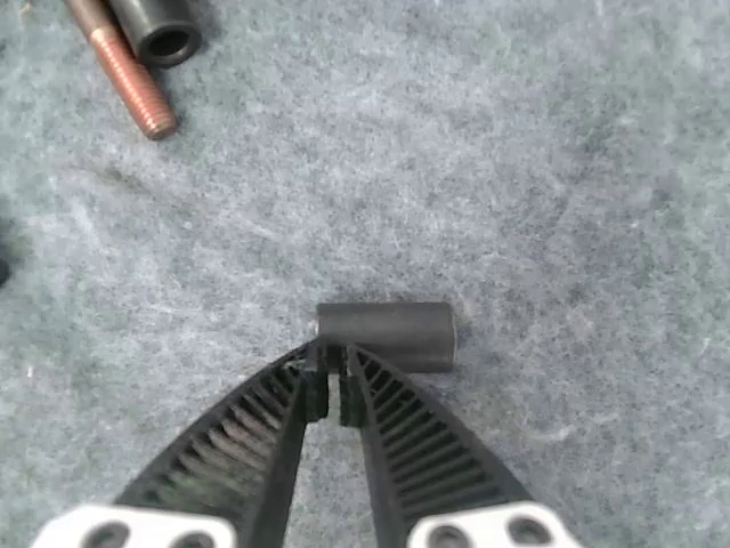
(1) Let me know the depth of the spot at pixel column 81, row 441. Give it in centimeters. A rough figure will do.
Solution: I'd say 13cm.
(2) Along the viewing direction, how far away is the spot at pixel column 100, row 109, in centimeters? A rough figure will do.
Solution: The camera is 14cm from the spot at pixel column 100, row 109.
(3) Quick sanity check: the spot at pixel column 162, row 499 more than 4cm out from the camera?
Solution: Yes
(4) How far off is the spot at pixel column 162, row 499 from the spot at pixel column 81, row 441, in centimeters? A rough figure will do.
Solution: Estimated: 7cm.
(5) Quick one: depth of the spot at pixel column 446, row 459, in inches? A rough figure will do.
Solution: Somewhere near 4in.
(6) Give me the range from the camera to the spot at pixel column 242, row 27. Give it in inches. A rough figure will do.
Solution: It's roughly 6in from the lens.
